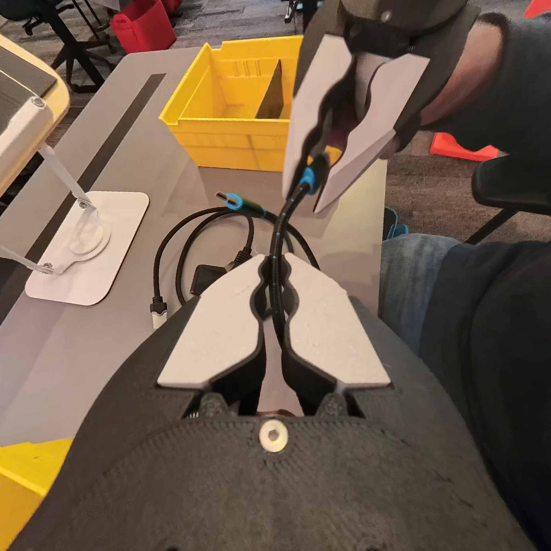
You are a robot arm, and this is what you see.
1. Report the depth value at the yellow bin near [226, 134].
Approx. 361 mm
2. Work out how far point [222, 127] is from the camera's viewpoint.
Approx. 349 mm
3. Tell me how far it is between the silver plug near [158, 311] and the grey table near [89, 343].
Approx. 123 mm
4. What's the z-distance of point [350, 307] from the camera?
Approx. 88 mm
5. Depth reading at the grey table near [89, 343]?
Approx. 342 mm
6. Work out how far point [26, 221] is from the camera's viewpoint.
Approx. 469 mm
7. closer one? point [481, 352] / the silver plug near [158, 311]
Point [481, 352]
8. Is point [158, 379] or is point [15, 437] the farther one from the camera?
Point [15, 437]
